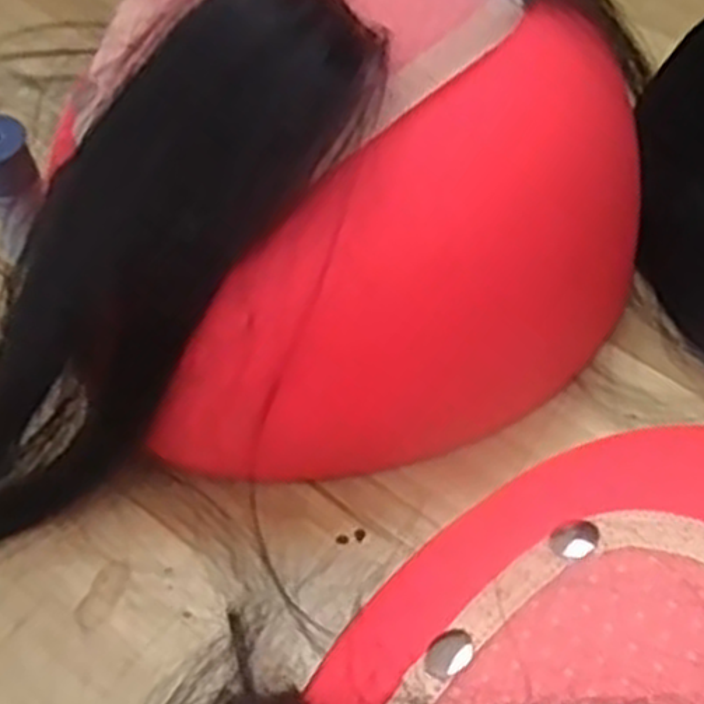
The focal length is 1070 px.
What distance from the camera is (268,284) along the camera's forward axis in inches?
10.63

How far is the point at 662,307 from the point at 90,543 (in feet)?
0.668

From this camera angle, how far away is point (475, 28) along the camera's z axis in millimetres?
279

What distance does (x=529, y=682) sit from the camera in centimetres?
17.9

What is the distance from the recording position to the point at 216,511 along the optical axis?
12.81 inches

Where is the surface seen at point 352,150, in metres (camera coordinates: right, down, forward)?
(0.001, -0.049, 0.267)

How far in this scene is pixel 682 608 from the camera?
0.179m

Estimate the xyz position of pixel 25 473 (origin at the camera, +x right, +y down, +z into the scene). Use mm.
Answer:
(-94, 36, 323)

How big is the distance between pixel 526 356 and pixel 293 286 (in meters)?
0.081

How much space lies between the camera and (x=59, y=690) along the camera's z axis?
1.010 feet

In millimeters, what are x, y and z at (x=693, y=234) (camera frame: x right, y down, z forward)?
(124, -43, 378)

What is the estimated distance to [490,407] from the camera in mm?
313

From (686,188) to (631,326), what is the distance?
67mm

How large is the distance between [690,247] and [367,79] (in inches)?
6.40

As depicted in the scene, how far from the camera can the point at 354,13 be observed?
0.271m

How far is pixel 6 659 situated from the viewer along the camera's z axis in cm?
31.5
